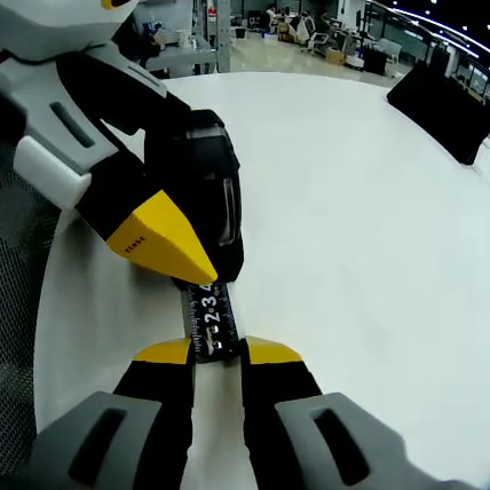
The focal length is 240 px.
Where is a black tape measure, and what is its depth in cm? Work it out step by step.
Location: (213, 330)
Edge pixels: (188, 326), (233, 316)
Size in pixels = √((233 - 188)² + (326 - 316)²) = 46 px
Physical size ≈ 2.4 cm
Depth = focal length × physical size / size in pixels = 240 × 2.4 / 46 = 12.5 cm
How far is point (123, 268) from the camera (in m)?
0.156
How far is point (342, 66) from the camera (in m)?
3.132
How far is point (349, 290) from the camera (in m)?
0.138
